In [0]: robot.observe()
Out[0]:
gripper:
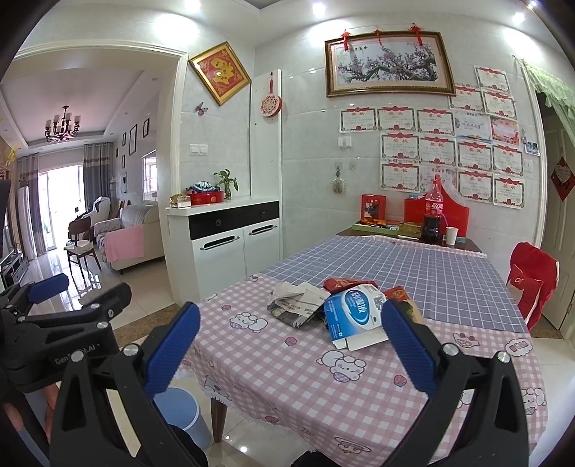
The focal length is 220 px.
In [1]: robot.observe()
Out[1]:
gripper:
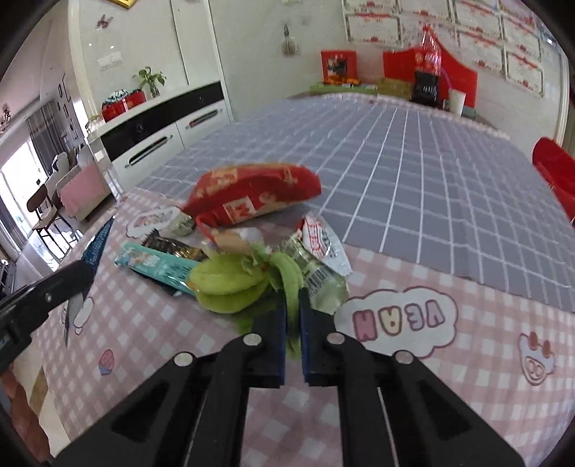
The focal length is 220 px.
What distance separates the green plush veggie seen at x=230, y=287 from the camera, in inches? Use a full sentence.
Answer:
The image puts the green plush veggie seen at x=230, y=287 at a depth of 5.3 inches.
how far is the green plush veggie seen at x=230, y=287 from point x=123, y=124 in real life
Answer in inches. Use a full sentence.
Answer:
Measured in 3D, the distance from point x=123, y=124 to the green plush veggie seen at x=230, y=287 is 43.8 inches.
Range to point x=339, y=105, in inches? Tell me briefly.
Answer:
The range from the camera to point x=339, y=105 is 21.1 inches.
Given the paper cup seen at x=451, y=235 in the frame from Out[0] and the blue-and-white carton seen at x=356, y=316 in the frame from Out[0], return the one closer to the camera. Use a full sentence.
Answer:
In the comparison between the paper cup seen at x=451, y=235 in the frame from Out[0] and the blue-and-white carton seen at x=356, y=316 in the frame from Out[0], the closer to the camera is the blue-and-white carton.
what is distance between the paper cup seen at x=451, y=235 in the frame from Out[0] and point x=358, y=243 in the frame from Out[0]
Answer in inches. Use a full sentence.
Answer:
The real-world distance between the paper cup seen at x=451, y=235 in the frame from Out[0] and point x=358, y=243 in the frame from Out[0] is approximately 21.4 inches.
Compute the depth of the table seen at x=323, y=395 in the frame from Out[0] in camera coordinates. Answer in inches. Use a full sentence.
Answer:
The table seen at x=323, y=395 in the frame from Out[0] lies at roughly 10.2 inches from the camera.
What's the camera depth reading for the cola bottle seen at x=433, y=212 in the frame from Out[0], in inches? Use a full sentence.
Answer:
The distance between the lens and the cola bottle seen at x=433, y=212 in the frame from Out[0] is 38.0 inches.
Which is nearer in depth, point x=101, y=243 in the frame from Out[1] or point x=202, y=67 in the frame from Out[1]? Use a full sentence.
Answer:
Between point x=101, y=243 in the frame from Out[1] and point x=202, y=67 in the frame from Out[1], the one more in the foreground is point x=101, y=243 in the frame from Out[1].
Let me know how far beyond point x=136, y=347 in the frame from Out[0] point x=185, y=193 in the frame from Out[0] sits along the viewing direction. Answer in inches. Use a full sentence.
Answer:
Point x=185, y=193 in the frame from Out[0] is farther from the camera than point x=136, y=347 in the frame from Out[0] by 50.1 inches.
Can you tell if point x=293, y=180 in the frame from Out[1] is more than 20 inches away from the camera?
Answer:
No.
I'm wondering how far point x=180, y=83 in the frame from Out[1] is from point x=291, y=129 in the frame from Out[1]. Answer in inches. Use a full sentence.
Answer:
Going straight from point x=291, y=129 in the frame from Out[1] to point x=180, y=83 in the frame from Out[1] covers 56.5 inches.
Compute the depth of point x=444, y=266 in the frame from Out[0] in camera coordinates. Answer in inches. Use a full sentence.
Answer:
Measured from the camera, point x=444, y=266 in the frame from Out[0] is 26.9 inches away.
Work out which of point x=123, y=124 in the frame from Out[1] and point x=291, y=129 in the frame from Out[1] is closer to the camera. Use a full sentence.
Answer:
Between point x=291, y=129 in the frame from Out[1] and point x=123, y=124 in the frame from Out[1], the nearer to the camera turns out to be point x=291, y=129 in the frame from Out[1].
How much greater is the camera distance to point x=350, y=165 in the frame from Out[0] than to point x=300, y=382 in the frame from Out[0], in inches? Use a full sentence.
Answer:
Relative to the camera, point x=350, y=165 in the frame from Out[0] is deeper than point x=300, y=382 in the frame from Out[0] by 47.1 inches.
